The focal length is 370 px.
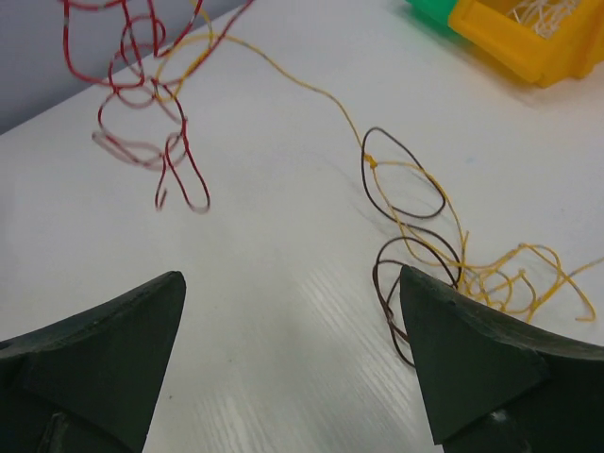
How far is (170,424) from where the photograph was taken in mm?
234

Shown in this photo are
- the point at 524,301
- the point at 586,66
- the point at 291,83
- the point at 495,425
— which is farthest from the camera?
the point at 291,83

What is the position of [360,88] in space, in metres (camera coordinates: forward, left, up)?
(0.379, -0.058, 0.144)

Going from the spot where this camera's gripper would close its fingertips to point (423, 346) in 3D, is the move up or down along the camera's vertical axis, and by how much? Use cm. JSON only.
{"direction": "down", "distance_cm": 1.9}

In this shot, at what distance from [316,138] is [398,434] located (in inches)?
9.94

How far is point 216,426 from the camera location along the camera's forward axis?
0.744 ft

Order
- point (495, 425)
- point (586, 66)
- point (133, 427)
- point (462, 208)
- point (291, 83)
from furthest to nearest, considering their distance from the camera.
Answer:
1. point (291, 83)
2. point (586, 66)
3. point (462, 208)
4. point (133, 427)
5. point (495, 425)

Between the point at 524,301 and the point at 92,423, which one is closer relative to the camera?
the point at 92,423

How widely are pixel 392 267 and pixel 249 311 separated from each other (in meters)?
0.105

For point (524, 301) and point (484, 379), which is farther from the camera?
point (524, 301)

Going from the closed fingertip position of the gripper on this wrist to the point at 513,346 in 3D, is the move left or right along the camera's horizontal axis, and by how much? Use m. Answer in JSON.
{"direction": "right", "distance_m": 0.045}

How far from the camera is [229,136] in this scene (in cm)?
38.9

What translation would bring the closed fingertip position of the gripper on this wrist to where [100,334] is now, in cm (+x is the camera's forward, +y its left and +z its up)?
(-6.2, 4.3, -0.6)

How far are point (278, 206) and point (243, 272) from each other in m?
0.065

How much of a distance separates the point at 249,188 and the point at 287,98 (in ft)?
0.414

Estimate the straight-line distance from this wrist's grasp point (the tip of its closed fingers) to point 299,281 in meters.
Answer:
0.122

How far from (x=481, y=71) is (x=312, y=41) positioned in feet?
0.682

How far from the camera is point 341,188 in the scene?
0.311 metres

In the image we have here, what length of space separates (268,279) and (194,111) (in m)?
0.255

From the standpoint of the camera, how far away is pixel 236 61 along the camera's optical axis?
18.74 inches

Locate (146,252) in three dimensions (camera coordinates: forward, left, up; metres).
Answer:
(0.324, 0.137, -0.020)

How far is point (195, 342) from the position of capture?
0.263 metres

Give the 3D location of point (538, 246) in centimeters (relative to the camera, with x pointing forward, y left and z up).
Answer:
(23.9, -15.2, -1.1)

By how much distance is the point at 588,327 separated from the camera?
206mm

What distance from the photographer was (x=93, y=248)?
0.344 m

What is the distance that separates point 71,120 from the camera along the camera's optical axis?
0.501m
